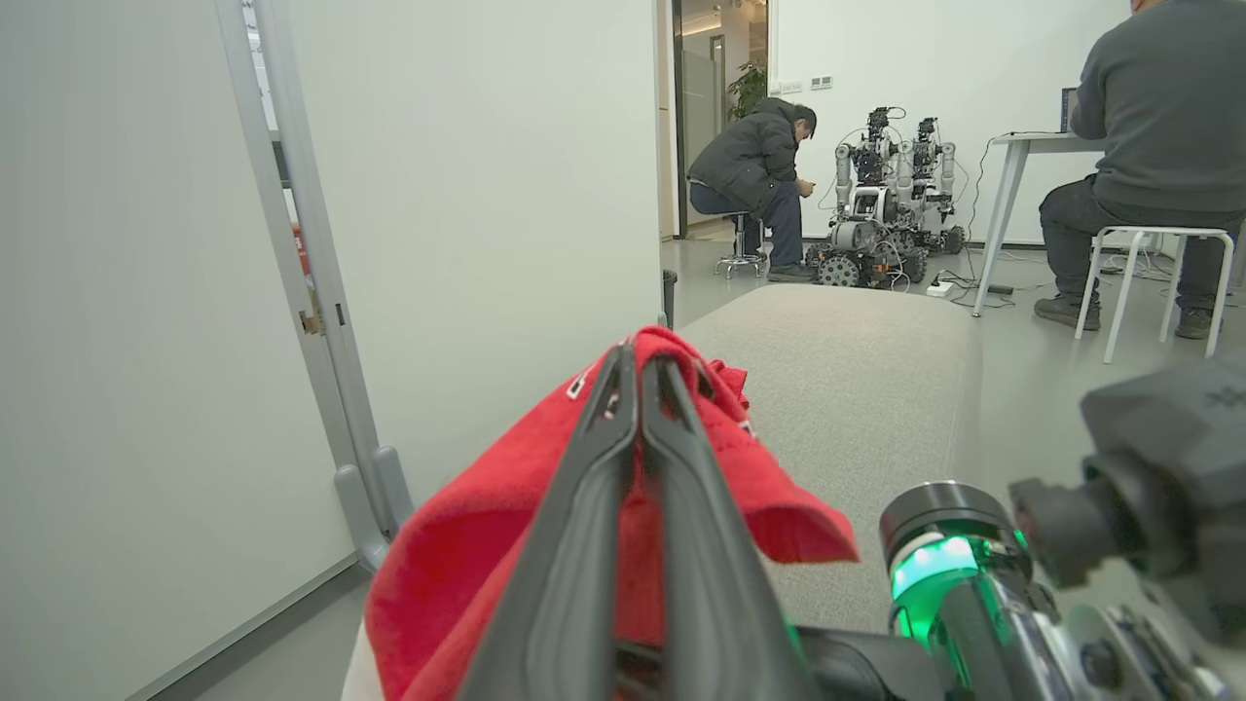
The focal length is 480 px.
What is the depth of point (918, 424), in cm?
57.2
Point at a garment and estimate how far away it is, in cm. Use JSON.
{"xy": [1075, 212], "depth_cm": 179.8}
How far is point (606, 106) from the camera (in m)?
1.21
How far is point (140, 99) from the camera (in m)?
0.52
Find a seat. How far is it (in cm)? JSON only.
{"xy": [1144, 232], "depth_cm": 142.1}
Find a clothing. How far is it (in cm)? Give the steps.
Position in the image: (746, 162)
Edge pixels: (724, 195), (795, 107)
Apparent size = √((795 - 724)² + (195 - 107)²) = 113 px
Actual size ≈ 61.3 cm
Distance = focal length × actual size / apparent size = 480 × 61.3 / 113 = 260.4 cm
